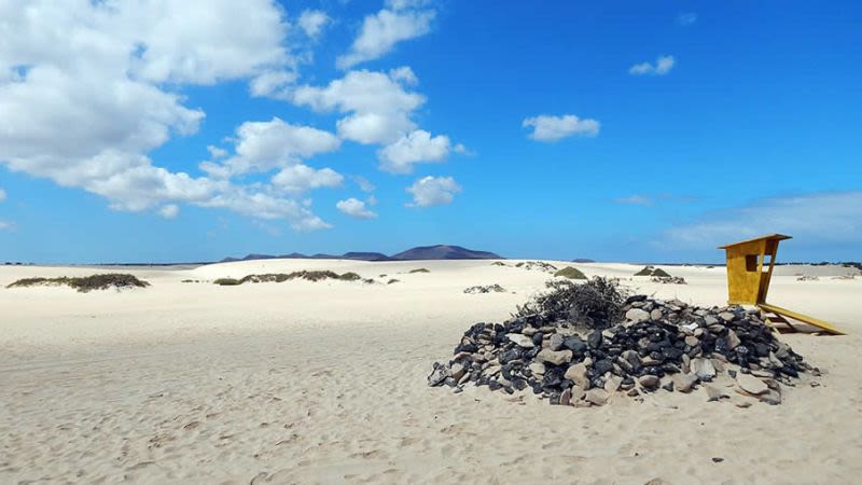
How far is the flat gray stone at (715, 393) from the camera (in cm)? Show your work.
Edge pixels: (702, 385), (729, 396)
Actual size ≈ 41.9 cm
Apparent size = sqrt((729 - 702)^2 + (396 - 385)^2) = 29 px
Focal length ≈ 530 px
Distance from the camera = focal length * actual size / apparent size = 530 * 41.9 / 29 = 765.8 cm
